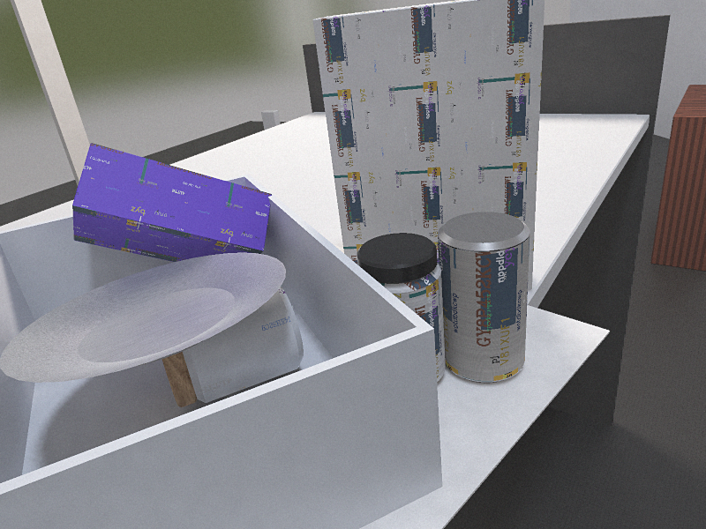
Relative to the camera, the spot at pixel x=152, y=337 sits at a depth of 35.6 centimetres.
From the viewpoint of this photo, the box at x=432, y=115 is 47.1 centimetres away.
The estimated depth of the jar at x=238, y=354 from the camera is 39.5 centimetres.
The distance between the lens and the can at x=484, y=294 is 37.5 centimetres.
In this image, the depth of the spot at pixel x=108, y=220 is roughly 45.6 centimetres.
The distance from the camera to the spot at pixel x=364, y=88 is 47.1 centimetres.
